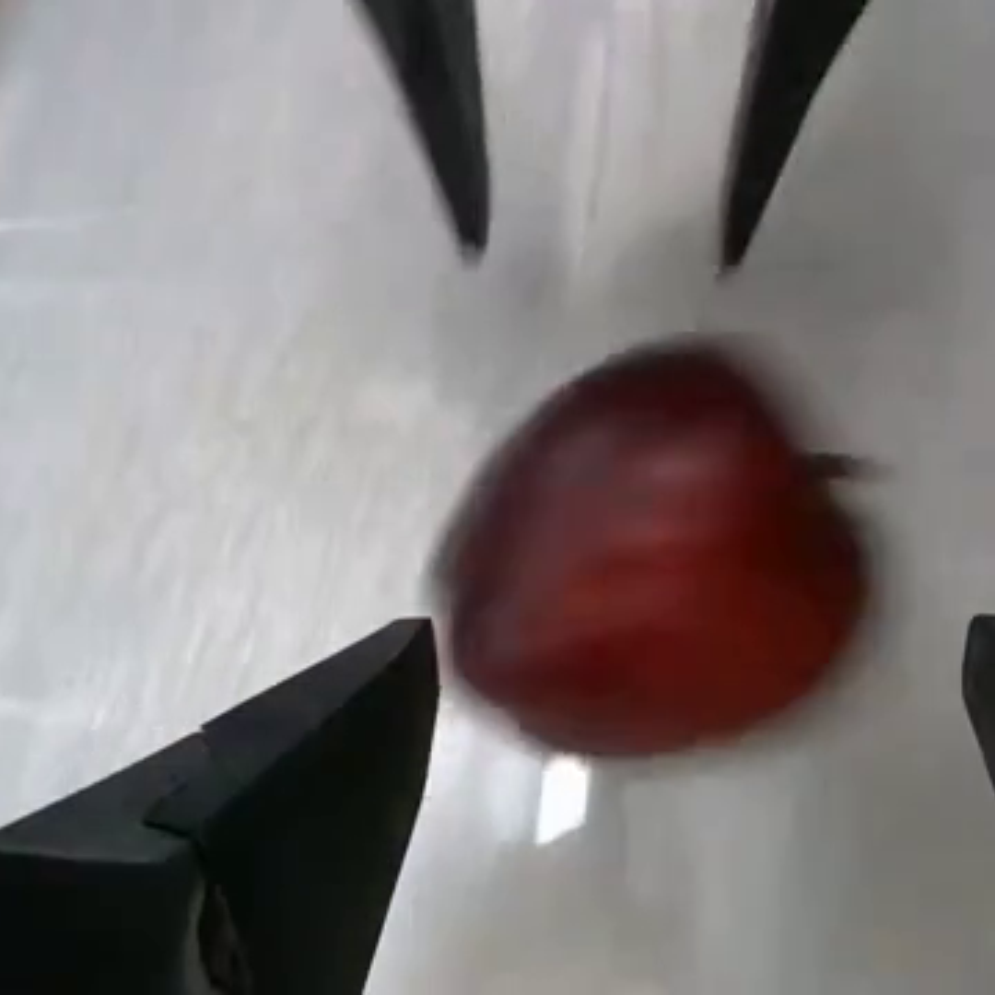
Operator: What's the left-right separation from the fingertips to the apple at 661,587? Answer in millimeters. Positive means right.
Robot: -3
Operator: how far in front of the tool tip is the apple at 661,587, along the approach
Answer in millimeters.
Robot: 29
